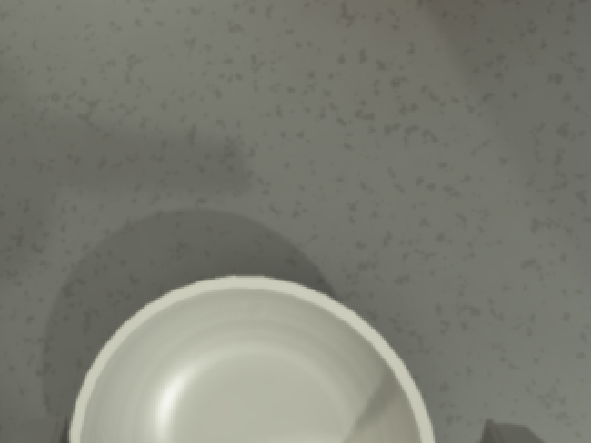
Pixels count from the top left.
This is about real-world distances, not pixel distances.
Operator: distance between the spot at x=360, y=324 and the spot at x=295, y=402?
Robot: They're about 40 mm apart.
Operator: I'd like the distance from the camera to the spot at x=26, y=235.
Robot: Depth: 224 mm.
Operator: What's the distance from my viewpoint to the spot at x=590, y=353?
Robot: I'd estimate 210 mm.
